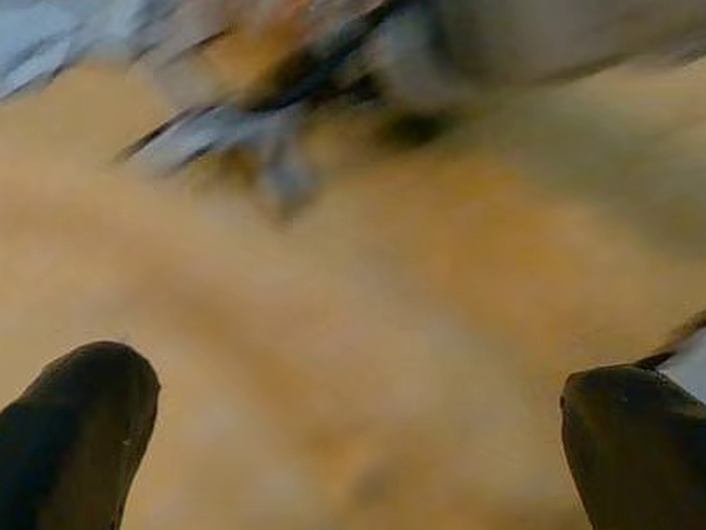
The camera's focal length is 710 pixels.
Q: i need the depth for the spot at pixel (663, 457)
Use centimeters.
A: 7.7 centimeters
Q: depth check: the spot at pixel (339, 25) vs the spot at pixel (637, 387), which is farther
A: the spot at pixel (339, 25)
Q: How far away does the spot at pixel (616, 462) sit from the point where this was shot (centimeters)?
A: 8.8 centimeters
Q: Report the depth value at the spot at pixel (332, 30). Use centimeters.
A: 31.1 centimeters
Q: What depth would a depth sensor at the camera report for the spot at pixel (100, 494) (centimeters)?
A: 7.8 centimeters
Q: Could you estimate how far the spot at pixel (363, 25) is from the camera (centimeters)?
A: 30.5 centimeters
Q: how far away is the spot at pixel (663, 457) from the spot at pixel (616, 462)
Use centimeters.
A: 1.1 centimeters
